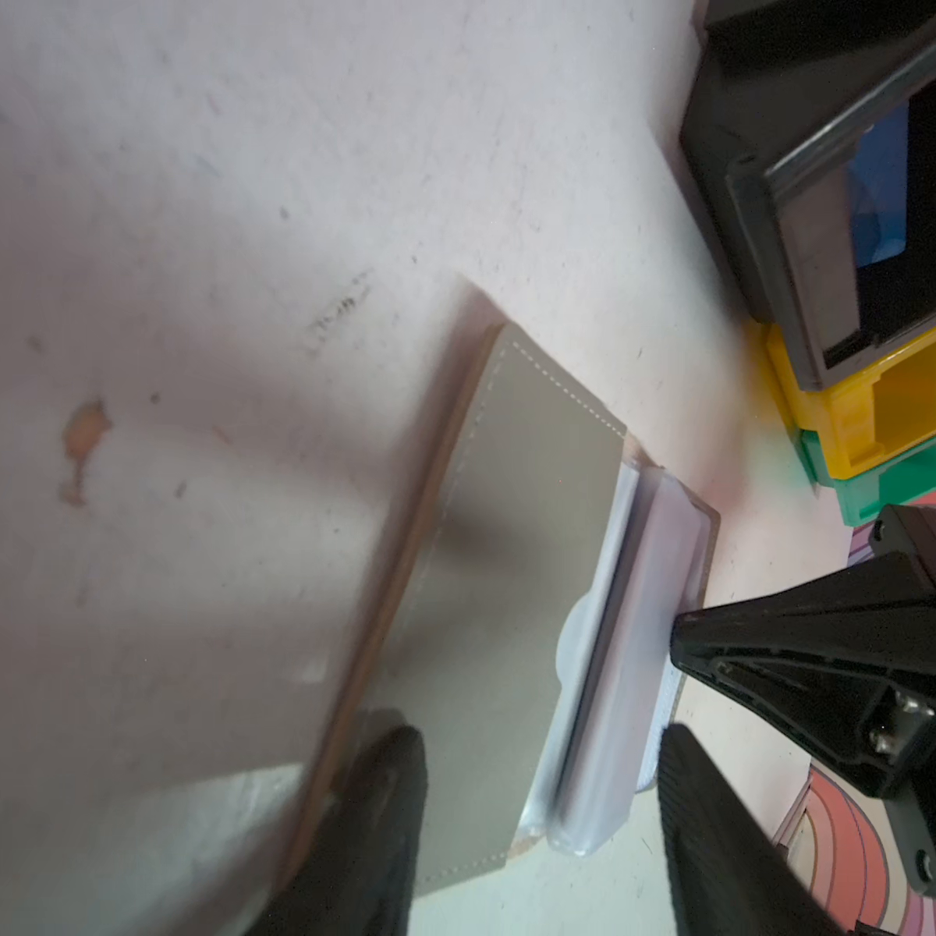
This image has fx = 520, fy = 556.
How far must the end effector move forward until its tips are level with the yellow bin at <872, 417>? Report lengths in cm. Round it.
18
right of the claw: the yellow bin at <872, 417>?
yes
